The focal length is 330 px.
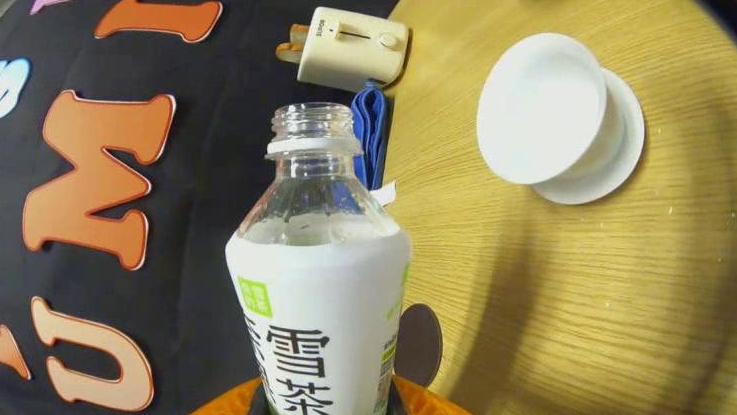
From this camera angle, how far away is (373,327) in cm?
8.5

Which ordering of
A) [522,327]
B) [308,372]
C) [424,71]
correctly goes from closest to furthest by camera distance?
[308,372], [522,327], [424,71]

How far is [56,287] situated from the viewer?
0.358 meters

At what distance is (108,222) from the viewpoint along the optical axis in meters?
0.404

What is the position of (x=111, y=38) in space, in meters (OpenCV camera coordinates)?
(-0.487, -0.423, 0.398)

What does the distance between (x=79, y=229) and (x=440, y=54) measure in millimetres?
629

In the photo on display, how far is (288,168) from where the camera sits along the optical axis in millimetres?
93

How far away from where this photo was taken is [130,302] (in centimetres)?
41.4

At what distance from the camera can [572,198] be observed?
0.133 metres

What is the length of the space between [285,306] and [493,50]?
0.934ft

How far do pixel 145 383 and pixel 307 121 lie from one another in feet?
2.133

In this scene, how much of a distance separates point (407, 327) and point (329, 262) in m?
0.224

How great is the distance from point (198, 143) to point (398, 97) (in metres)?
0.334

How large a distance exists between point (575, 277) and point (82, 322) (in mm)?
697

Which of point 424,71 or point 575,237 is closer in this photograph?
point 575,237

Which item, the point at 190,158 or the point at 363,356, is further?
the point at 190,158

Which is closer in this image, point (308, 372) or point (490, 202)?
point (308, 372)

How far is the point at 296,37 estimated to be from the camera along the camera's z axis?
43.3cm

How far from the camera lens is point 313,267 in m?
0.074

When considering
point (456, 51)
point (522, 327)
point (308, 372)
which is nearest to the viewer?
point (308, 372)

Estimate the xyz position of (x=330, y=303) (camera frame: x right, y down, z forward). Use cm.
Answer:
(-0.9, 2.7, 7.7)

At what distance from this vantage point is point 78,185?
0.382 metres

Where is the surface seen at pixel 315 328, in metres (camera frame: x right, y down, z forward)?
(-0.013, 0.036, 0.078)
